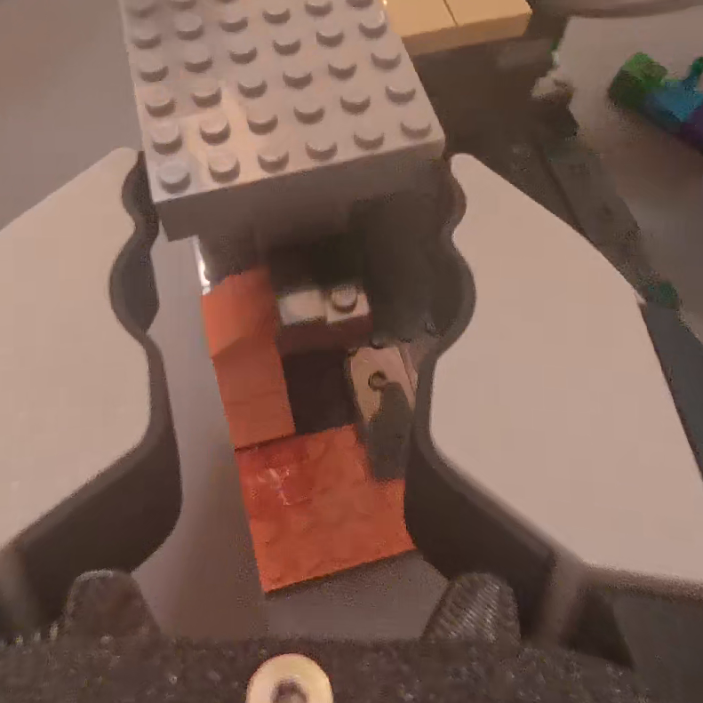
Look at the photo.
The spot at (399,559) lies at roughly 19 cm from the camera.
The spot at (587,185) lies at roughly 19 cm from the camera.
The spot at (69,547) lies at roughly 7 cm from the camera.
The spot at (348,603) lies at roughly 18 cm from the camera.
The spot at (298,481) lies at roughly 18 cm from the camera.
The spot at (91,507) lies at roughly 7 cm from the camera.
